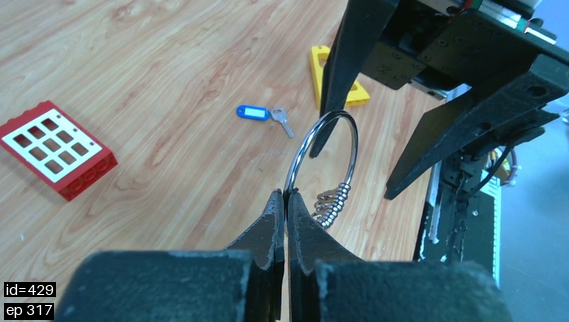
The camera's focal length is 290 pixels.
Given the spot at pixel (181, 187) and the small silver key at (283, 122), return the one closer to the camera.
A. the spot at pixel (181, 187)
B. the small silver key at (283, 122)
A
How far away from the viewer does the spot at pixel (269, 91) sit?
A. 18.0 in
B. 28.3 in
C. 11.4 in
A
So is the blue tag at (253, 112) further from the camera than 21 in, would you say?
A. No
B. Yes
A
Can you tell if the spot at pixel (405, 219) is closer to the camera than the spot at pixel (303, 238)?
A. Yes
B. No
B
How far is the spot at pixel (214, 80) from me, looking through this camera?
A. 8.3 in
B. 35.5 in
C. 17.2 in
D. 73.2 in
C
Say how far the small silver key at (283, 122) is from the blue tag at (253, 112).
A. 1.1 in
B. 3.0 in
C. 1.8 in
C
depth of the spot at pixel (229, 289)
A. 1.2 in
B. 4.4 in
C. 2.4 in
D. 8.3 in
A
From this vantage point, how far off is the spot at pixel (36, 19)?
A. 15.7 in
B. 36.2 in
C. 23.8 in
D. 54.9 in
A
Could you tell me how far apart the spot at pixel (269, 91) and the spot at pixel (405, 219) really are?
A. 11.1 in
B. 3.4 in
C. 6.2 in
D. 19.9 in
A
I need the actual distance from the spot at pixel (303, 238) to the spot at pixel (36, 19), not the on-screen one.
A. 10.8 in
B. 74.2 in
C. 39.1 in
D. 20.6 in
D
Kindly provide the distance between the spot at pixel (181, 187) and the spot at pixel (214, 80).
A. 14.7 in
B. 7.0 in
B
